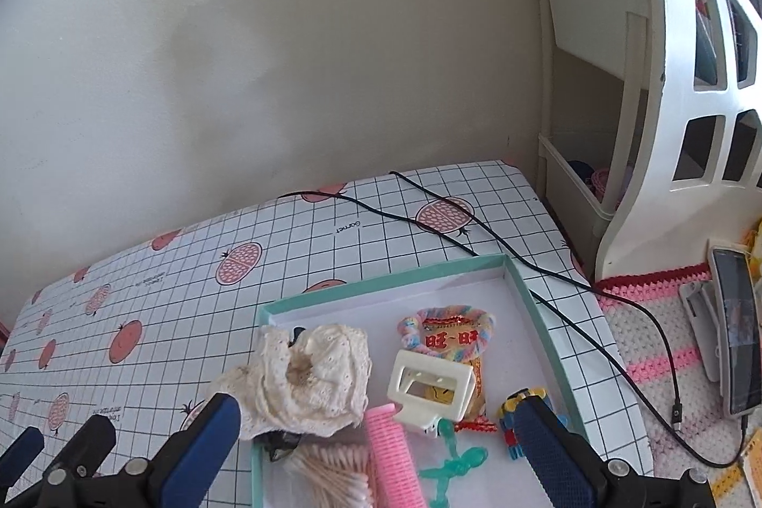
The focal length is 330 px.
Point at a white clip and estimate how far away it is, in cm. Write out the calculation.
Position in the image: (414, 367)
Edges: (421, 431), (438, 358)
Span in pixels = √((438 − 421)² + (431 − 358)²) = 75 px
Actual span ≈ 4.6 cm
Depth = focal length × actual span / span in pixels = 330 × 4.6 / 75 = 20.2 cm
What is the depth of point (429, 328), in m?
0.257
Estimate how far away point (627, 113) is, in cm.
20.9
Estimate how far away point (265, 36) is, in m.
0.327
